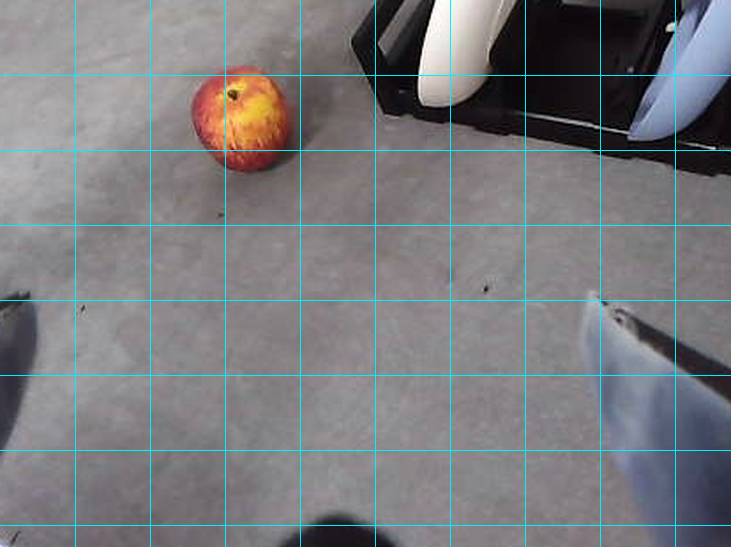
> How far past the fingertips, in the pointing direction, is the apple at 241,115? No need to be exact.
Roughly 0.42m
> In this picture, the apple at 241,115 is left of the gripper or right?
Left
